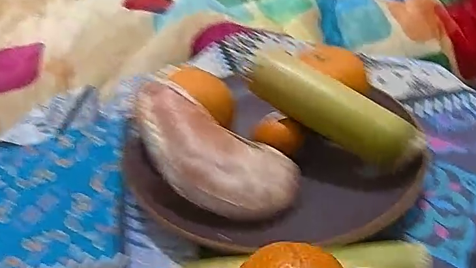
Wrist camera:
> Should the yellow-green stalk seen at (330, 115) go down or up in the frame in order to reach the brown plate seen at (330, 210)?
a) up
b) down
b
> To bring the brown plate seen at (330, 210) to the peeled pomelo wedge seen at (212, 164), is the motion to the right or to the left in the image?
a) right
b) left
b
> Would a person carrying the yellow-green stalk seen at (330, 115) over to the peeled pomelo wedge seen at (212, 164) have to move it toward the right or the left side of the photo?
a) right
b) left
b
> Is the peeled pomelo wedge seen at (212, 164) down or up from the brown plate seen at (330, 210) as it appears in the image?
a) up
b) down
a
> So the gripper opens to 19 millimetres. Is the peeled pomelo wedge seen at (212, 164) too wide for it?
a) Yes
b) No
a
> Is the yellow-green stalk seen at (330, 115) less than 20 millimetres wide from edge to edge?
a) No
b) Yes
a
